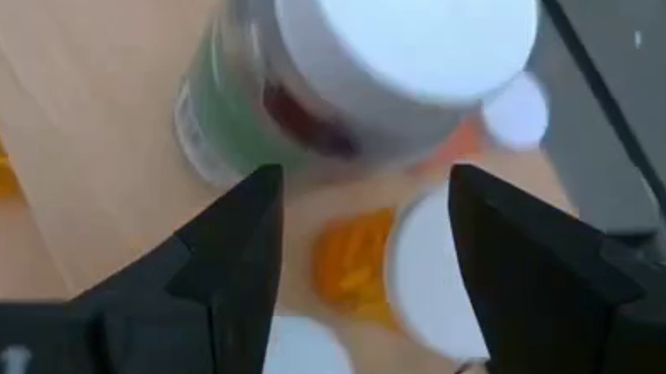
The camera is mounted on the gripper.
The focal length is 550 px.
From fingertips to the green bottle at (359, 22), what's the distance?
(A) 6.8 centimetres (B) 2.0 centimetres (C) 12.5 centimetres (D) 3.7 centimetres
D
